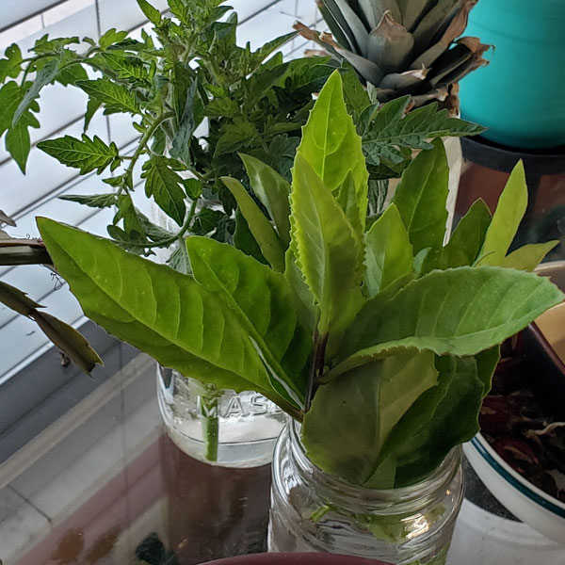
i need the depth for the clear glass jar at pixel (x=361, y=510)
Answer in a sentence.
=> From the viewpoint of this photo, the clear glass jar at pixel (x=361, y=510) is 0.580 m away.
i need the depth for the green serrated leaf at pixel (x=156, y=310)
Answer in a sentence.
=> From the viewpoint of this photo, the green serrated leaf at pixel (x=156, y=310) is 0.487 m away.
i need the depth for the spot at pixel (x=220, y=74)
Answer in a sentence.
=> From the viewpoint of this photo, the spot at pixel (x=220, y=74) is 0.621 m away.
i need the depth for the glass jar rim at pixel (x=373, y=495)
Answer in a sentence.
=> From the viewpoint of this photo, the glass jar rim at pixel (x=373, y=495) is 0.569 m away.
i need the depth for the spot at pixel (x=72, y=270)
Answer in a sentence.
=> From the viewpoint of this photo, the spot at pixel (x=72, y=270) is 0.464 m away.
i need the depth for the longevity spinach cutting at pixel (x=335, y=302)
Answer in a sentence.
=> From the viewpoint of this photo, the longevity spinach cutting at pixel (x=335, y=302) is 0.508 m away.
